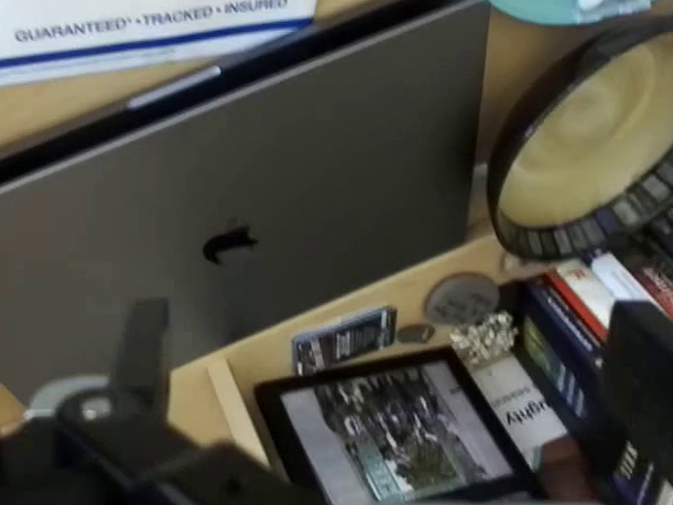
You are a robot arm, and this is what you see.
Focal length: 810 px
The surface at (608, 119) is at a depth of 0.607 m.
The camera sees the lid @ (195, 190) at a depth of 0.486 m.
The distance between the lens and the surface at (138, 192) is 0.467 m.
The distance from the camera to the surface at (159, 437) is 0.105 m.
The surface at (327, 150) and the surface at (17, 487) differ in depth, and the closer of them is the surface at (17, 487).
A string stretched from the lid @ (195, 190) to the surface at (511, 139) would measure 0.206 m.
